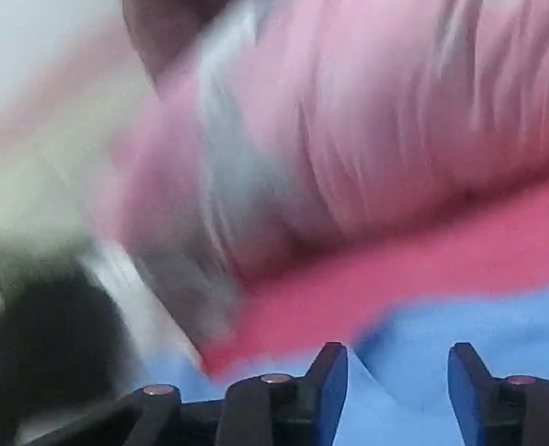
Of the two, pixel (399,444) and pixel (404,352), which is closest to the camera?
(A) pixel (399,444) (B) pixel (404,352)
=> A
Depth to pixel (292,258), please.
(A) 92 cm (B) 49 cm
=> B
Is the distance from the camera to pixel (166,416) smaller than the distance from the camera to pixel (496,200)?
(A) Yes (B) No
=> A
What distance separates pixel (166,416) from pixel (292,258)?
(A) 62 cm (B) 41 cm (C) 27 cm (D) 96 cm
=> B
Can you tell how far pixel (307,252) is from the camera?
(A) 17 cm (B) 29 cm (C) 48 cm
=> C
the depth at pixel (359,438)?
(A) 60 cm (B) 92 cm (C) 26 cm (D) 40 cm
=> C
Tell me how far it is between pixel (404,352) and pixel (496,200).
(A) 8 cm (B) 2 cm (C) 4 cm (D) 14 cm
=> D
